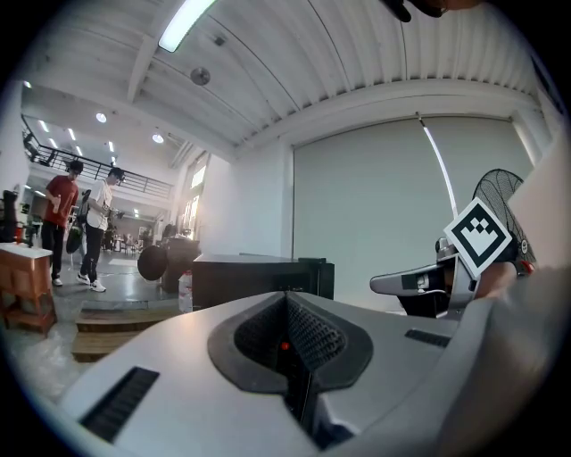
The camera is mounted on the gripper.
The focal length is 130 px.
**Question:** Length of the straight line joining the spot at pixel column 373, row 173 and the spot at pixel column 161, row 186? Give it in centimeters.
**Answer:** Roughly 746 centimeters in a straight line.

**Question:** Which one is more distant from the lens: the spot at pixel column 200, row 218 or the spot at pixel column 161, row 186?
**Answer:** My answer is the spot at pixel column 161, row 186.

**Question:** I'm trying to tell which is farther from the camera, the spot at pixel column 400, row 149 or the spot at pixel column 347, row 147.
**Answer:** That would be the spot at pixel column 347, row 147.

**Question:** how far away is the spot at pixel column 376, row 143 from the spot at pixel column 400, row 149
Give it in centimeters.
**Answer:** ~29 centimeters

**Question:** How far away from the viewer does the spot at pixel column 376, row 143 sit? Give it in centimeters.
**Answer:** Close to 133 centimeters.

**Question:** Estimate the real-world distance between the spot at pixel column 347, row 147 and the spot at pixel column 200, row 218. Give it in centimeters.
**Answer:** My estimate is 329 centimeters.

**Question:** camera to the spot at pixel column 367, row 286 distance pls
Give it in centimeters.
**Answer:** Maybe 120 centimeters.

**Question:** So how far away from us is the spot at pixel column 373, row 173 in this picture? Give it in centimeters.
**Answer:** Maybe 133 centimeters.

